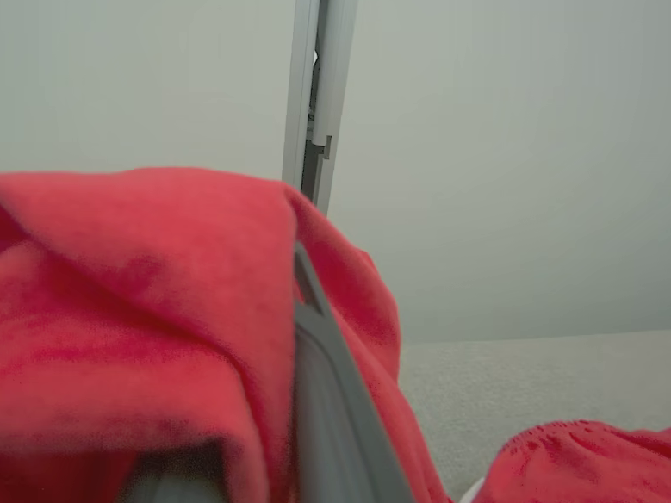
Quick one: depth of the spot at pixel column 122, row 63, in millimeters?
459mm.
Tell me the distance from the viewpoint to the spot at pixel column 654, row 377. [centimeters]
41.6cm.
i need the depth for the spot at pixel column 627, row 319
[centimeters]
100.3cm.
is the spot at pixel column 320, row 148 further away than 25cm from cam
Yes.
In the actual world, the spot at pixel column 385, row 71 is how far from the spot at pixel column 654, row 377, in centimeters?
44.7cm.
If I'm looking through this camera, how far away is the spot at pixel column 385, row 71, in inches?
22.6in.
